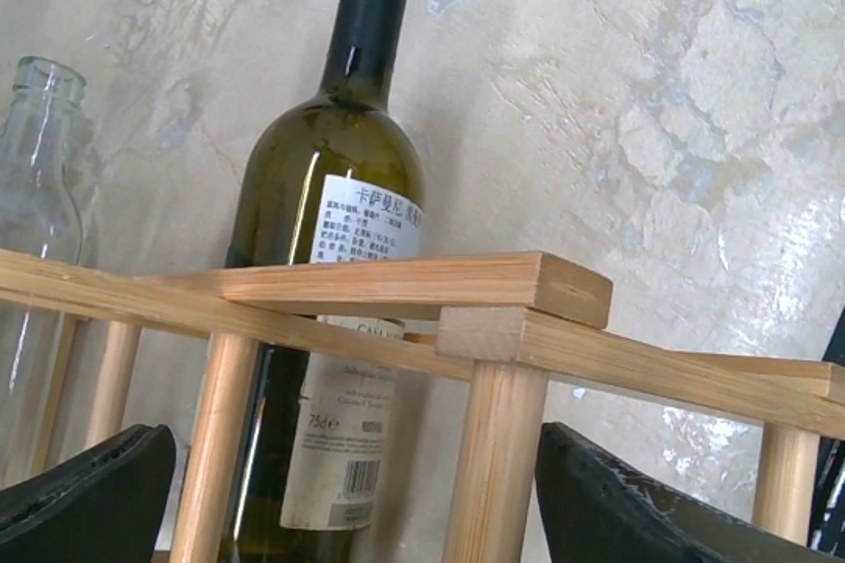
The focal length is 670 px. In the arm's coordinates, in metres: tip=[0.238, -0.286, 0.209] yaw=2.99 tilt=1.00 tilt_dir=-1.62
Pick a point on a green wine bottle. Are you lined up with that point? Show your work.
Green wine bottle: at (342, 423)
Where the gripper would land if lowered vertically: (428, 438)
Error right in the image ≈ -0.020 m
Error up in the image ≈ 0.005 m
Image right, in the arm's axes = (cos(yaw), sin(yaw)) = (cos(2.99), sin(2.99)) = (-0.989, 0.151)
Image up, in the arm's axes = (-sin(yaw), cos(yaw)) = (-0.151, -0.989)
Move = error right × image right + error up × image up = -0.020 × (-0.989, 0.151) + 0.005 × (-0.151, -0.989) = (0.019, -0.008) m
Target = tip + move = (0.238, -0.286) + (0.019, -0.008) = (0.257, -0.294) m
Distance to move = √(0.019² + (-0.008)²) = 0.021 m
Lined up (within 0.02 m)? 0.021 ≥ 0.02, so no
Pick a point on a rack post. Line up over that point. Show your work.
Rack post: at (488, 509)
Where the gripper would land if lowered vertically: (428, 438)
Error right in the image ≈ 0.030 m
Error up in the image ≈ -0.011 m
Image right, in the arm's axes = (cos(yaw), sin(yaw)) = (cos(2.99), sin(2.99)) = (-0.989, 0.151)
Image up, in the arm's axes = (-sin(yaw), cos(yaw)) = (-0.151, -0.989)
Move = error right × image right + error up × image up = 0.030 × (-0.989, 0.151) + (-0.011) × (-0.151, -0.989) = (-0.028, 0.015) m
Target = tip + move = (0.238, -0.286) + (-0.028, 0.015) = (0.210, -0.271) m
Distance to move = √((-0.028)² + 0.015²) = 0.032 m
Lined up already (within 0.02 m)? 0.032 ≥ 0.02, so no
